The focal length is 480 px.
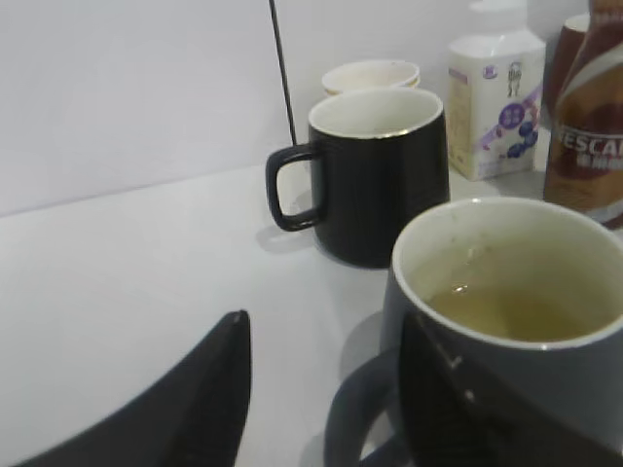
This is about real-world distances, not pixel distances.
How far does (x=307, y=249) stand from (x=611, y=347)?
0.206 meters

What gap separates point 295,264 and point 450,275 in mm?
128

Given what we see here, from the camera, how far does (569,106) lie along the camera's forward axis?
280mm

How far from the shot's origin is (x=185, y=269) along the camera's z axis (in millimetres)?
320

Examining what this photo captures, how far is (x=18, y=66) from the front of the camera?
0.365 m

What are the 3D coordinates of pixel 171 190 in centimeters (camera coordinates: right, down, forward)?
(-12.2, -2.4, 42.0)

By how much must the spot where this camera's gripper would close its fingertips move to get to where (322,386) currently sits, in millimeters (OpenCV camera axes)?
(3, 44, 106)

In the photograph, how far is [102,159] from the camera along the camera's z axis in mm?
412

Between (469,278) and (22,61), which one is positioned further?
(22,61)

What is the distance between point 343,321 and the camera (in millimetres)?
260

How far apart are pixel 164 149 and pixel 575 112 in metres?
0.313

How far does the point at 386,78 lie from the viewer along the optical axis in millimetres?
374

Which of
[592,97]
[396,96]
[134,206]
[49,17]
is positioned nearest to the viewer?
[592,97]

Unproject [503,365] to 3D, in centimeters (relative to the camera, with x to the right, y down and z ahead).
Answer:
(5.3, 4.1, 13.4)

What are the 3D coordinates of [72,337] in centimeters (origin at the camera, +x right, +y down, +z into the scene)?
(-13.8, 6.9, 27.9)

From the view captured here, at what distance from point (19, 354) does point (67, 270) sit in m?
0.076

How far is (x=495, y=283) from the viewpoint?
0.661ft

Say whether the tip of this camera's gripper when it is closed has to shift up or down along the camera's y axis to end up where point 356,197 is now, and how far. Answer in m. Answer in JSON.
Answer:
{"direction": "up", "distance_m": 0.046}

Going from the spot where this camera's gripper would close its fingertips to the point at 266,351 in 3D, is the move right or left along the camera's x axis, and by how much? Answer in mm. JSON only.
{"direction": "left", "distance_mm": 26}

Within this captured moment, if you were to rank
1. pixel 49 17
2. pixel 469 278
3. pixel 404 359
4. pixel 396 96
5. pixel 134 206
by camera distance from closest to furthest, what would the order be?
pixel 404 359 < pixel 469 278 < pixel 396 96 < pixel 49 17 < pixel 134 206

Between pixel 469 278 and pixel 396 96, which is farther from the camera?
pixel 396 96

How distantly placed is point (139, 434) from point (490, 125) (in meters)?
0.334

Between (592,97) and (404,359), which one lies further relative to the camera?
(592,97)

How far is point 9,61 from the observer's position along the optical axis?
361mm

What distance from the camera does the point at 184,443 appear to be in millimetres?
67

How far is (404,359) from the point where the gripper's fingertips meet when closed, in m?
0.021

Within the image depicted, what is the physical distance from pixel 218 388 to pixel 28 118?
14.89 inches
